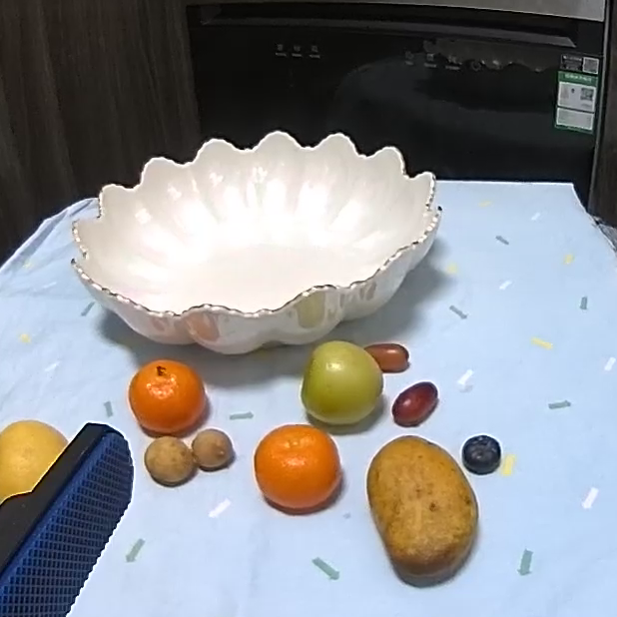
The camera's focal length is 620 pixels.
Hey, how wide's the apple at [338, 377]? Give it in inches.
Approx. 1.8 in
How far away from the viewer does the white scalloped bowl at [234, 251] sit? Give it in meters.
Approx. 0.528 m
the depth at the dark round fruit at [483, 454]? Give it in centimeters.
Approx. 31.2 cm
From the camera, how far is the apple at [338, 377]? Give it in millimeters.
Approx. 336 mm
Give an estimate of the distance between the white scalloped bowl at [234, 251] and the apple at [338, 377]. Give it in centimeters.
Approx. 23.0 cm
